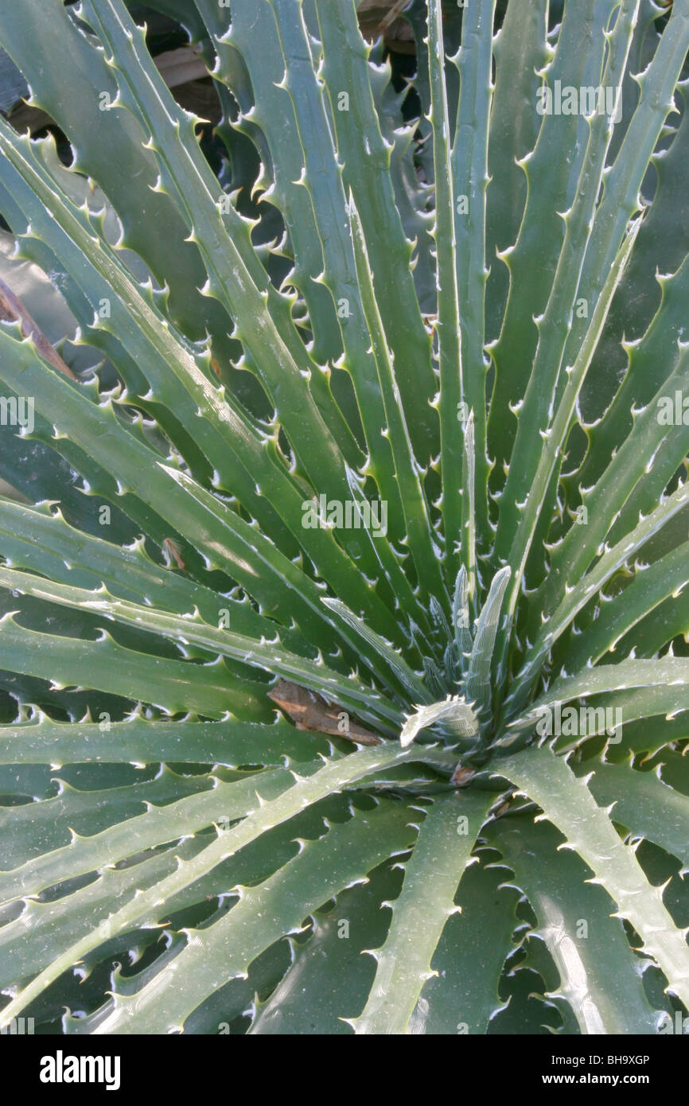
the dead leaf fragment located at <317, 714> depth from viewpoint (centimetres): 90
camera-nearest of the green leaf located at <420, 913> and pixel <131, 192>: green leaf located at <420, 913>
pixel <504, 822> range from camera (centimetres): 84
